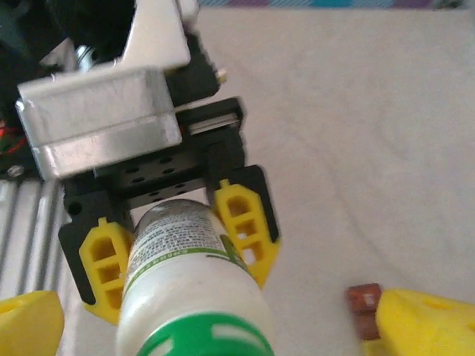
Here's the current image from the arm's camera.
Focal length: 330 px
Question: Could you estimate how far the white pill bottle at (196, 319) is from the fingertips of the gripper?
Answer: 1.2 cm

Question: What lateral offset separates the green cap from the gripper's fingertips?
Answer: left by 0.2 cm

